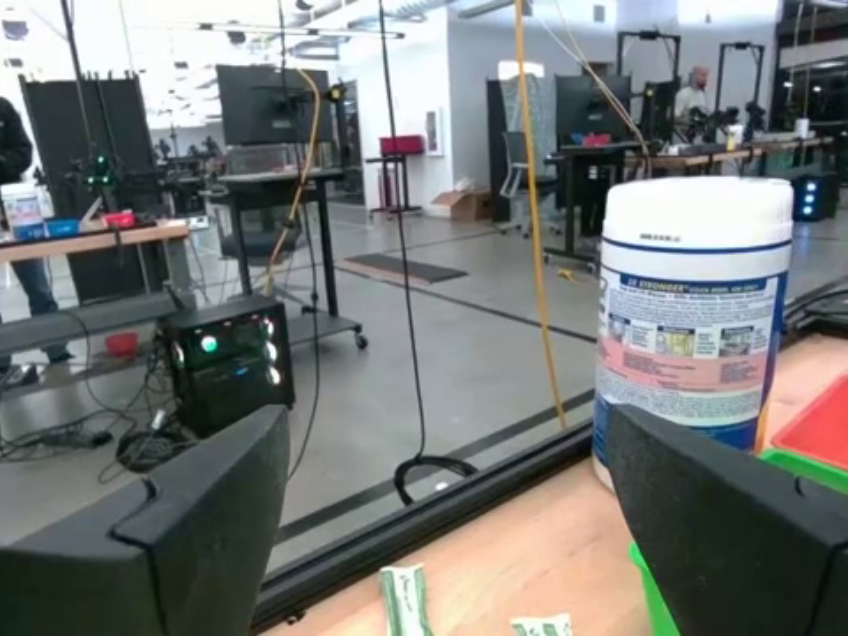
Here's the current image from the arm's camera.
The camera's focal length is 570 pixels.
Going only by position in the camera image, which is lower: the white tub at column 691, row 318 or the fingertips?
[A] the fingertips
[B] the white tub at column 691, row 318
[A]
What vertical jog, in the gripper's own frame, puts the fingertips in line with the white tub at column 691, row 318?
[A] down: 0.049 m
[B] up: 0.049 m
[A]
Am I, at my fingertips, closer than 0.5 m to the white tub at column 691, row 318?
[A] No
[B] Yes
[B]
